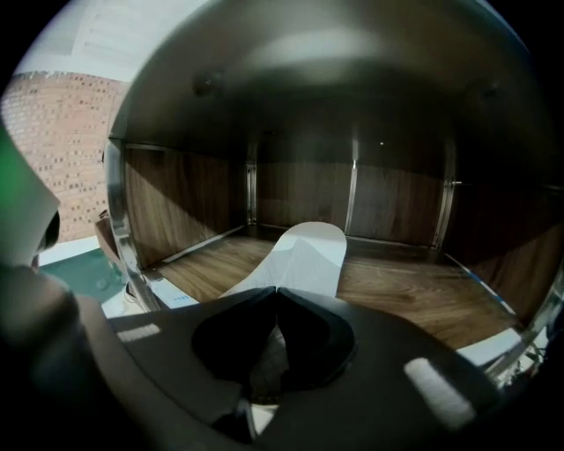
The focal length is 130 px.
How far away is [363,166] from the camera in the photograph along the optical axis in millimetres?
352

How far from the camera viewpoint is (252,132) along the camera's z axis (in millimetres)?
207

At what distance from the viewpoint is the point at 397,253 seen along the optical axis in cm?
28.0

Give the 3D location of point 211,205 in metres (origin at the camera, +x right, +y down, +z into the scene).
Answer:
(-0.190, -0.047, 0.343)

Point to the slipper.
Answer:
(308, 256)

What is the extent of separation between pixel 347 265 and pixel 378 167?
0.318 m

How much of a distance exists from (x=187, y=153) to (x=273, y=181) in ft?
0.952

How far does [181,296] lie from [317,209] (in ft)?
1.364

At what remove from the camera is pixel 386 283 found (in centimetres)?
17.8

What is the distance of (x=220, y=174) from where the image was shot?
1.192 feet

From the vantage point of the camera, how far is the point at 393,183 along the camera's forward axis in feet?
1.079

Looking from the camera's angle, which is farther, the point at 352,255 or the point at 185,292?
the point at 352,255

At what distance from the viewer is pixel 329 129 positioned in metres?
0.183

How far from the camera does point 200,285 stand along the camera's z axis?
0.172 meters

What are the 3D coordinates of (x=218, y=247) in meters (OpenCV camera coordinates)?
(-0.150, 0.060, 0.305)

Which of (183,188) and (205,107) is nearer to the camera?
(205,107)

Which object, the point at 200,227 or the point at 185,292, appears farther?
the point at 200,227

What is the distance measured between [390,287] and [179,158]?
473 millimetres
